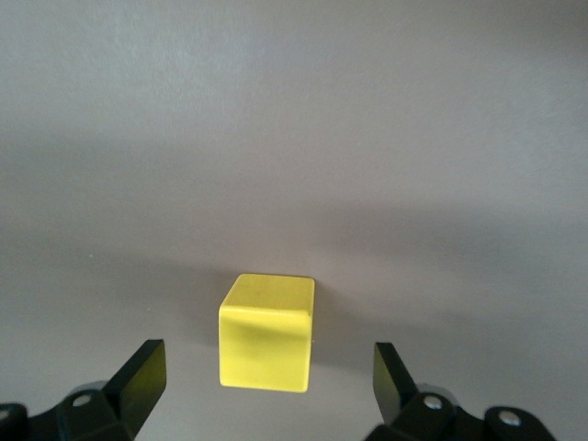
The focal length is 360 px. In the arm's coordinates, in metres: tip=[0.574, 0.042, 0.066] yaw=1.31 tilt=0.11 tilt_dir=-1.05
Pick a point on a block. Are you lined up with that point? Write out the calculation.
Block: at (266, 344)
Going straight down, the gripper lands at: (278, 326)
Error right in the picture ~ -0.007 m
Error up in the picture ~ -0.010 m
Picture right, in the arm's axes = (cos(yaw), sin(yaw)) = (cos(1.31), sin(1.31)) = (0.258, 0.966)
Picture up, in the arm's axes = (-sin(yaw), cos(yaw)) = (-0.966, 0.258)
Move = error right * picture right + error up * picture up = -0.007 * (0.258, 0.966) + (-0.010) * (-0.966, 0.258) = (0.008, -0.009) m
Target = tip + move = (0.574, 0.042) + (0.008, -0.009) = (0.582, 0.033) m
Length of the move = sqrt(0.008**2 + (-0.009)**2) = 0.012 m
Lined up (within 0.02 m)? 0.012 < 0.02, so yes
